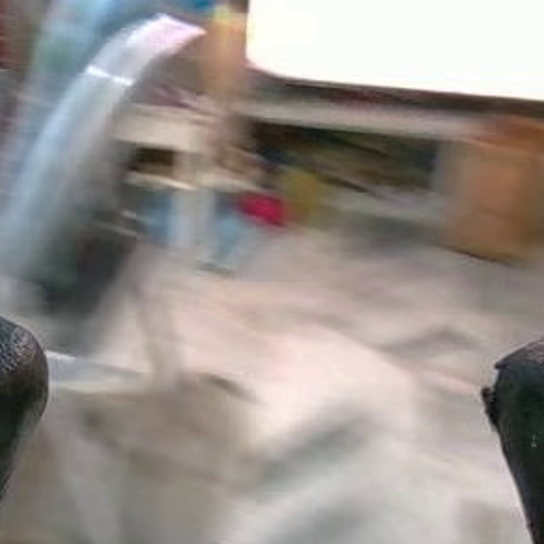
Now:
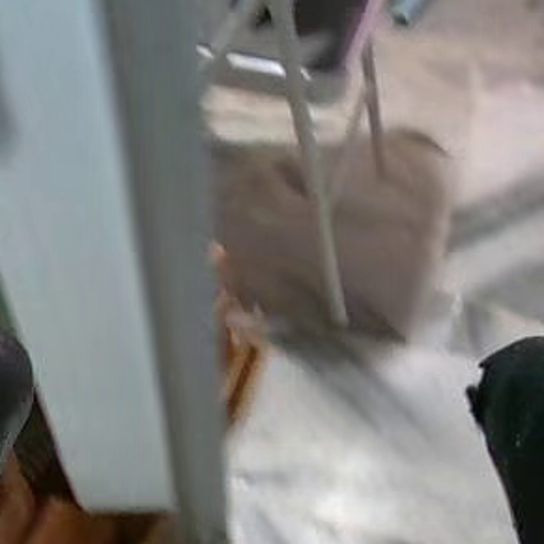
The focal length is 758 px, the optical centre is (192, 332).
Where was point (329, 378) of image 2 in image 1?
out of view
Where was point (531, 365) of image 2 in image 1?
on the gripper
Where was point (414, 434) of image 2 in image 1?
out of view
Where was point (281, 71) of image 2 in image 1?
hidden
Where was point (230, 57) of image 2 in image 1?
out of view
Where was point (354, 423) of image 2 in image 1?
out of view
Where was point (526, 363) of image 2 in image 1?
on the gripper
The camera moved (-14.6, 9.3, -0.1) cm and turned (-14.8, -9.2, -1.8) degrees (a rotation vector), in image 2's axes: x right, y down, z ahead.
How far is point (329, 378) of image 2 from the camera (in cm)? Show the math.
In image 1: out of view, so can't triangulate
Estimated depth: about 107.6 cm
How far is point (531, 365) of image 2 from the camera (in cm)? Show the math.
In image 1: it moves with the camera, so can't triangulate
Estimated depth: about 9.4 cm
